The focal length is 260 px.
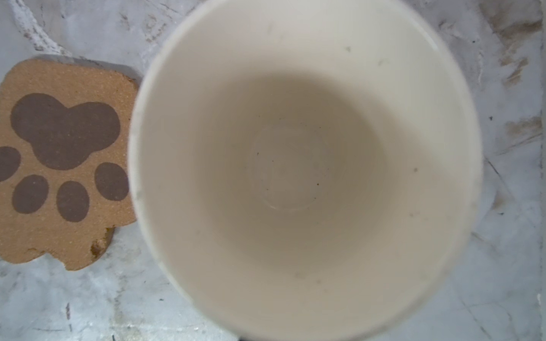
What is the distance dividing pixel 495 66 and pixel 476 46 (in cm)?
1.8

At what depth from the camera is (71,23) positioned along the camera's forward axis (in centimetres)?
17.8

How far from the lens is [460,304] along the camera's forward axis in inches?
6.62

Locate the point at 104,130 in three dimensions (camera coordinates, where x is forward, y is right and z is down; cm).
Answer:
(17.1, -10.6, -2.5)

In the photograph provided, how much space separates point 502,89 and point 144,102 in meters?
0.22

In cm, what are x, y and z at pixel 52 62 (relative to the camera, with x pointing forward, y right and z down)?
(17.2, -14.1, -6.5)

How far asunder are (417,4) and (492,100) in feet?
0.27

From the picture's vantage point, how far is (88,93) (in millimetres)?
171

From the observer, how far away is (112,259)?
0.591 ft

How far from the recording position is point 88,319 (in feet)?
0.60

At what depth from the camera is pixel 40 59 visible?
0.18 meters

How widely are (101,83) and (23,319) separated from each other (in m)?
0.15

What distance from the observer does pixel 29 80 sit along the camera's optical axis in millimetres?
173

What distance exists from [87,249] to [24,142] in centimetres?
7.5

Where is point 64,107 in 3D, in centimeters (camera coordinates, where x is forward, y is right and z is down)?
(17.2, -13.2, -3.9)

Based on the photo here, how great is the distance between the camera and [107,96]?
17.1 centimetres

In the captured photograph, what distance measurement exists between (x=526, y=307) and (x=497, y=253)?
3.8cm

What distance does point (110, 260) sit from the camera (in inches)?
7.10
